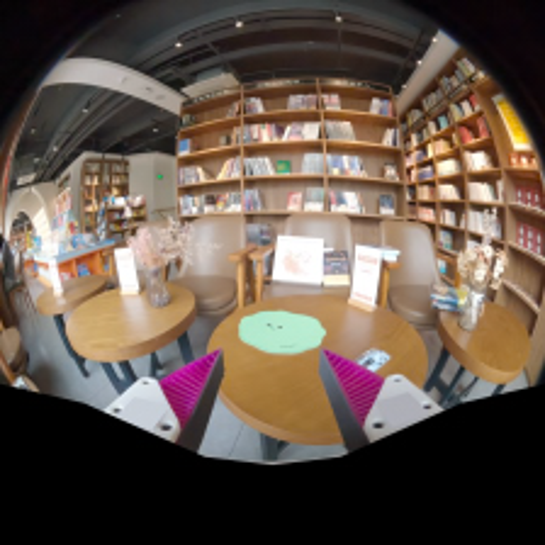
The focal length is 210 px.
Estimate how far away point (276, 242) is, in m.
2.49
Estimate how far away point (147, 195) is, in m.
5.12
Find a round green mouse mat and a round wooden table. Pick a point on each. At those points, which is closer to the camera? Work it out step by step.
Round green mouse mat: at (281, 332), depth: about 59.2 cm
Round wooden table: at (288, 390), depth: about 38.1 cm
Comparison: 38.1 < 59.2
Answer: round wooden table
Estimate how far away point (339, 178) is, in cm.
205.9
